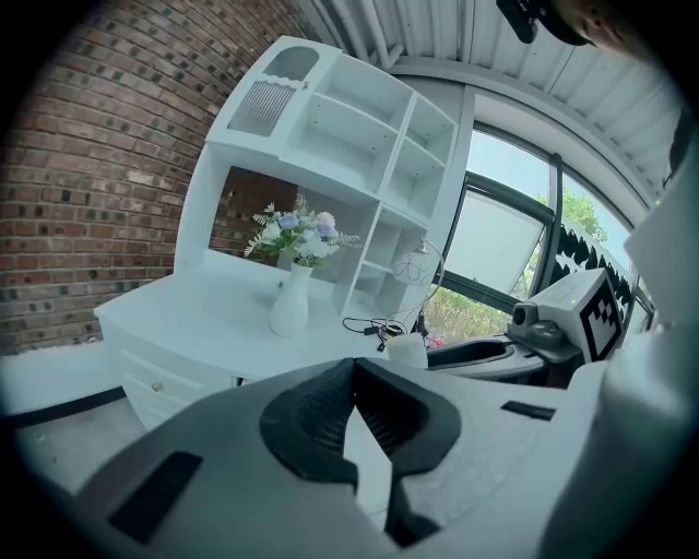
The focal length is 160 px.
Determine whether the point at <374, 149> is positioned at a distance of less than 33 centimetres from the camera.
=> no
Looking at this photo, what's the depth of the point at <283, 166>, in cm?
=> 53.5 centimetres
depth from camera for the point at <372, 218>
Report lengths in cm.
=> 63.8 centimetres
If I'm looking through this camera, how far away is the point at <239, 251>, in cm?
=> 95.4 centimetres
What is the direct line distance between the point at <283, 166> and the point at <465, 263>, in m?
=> 1.416 metres
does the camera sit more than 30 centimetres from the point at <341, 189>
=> yes
